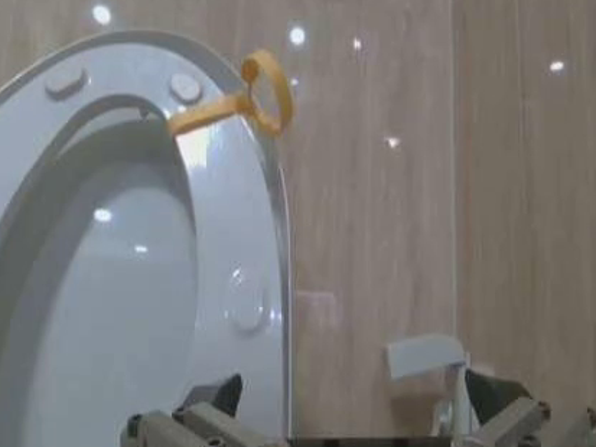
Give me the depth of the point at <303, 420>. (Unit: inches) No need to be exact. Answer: 30 inches
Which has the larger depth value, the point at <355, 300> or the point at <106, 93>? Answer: the point at <355, 300>
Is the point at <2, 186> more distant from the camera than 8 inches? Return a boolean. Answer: true
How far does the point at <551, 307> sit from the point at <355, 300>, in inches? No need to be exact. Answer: 14 inches
